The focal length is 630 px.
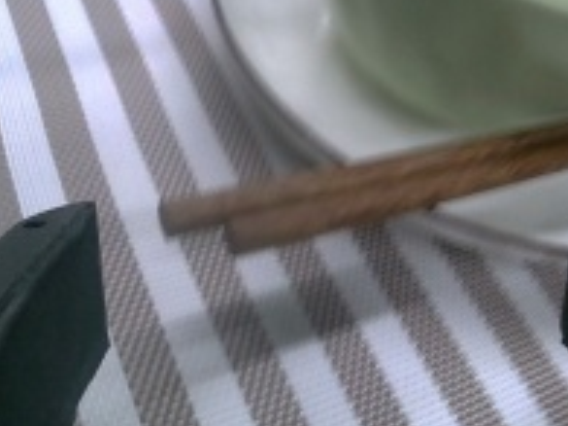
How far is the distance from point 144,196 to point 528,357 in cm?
10.9

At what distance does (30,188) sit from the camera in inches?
6.38

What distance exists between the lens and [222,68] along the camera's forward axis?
7.97 inches

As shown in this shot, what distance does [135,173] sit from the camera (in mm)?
172

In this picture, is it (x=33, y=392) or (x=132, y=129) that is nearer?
(x=33, y=392)

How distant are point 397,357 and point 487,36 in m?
0.08

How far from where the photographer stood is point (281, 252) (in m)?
0.17

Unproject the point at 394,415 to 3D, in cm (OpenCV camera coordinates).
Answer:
(2.6, 4.7, 14.9)

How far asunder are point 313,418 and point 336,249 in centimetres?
4.7

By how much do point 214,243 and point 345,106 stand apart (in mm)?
70

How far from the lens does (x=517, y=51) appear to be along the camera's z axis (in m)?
0.14

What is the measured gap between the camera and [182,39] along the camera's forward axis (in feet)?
0.68

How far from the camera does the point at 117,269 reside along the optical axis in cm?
15.5

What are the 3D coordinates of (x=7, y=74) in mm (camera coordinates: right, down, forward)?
(-81, -40, 181)

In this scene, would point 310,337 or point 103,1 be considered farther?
point 103,1

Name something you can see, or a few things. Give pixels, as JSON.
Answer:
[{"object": "plate", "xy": [298, 97]}]

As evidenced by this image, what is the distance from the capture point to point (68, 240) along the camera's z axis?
3.27 inches
